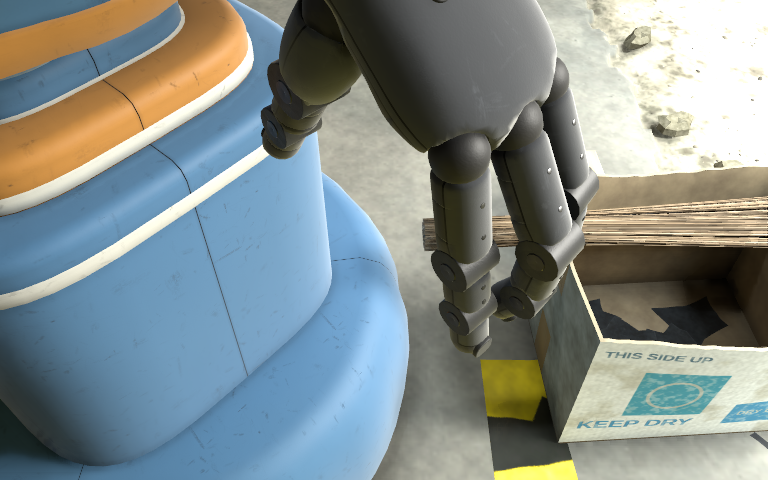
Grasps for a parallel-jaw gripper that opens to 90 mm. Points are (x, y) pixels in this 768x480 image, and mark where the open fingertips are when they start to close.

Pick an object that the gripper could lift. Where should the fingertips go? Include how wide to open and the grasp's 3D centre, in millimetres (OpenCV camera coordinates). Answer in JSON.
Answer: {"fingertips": [[649, 122], [700, 125]], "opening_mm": 89, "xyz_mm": [514, -205, 1208]}

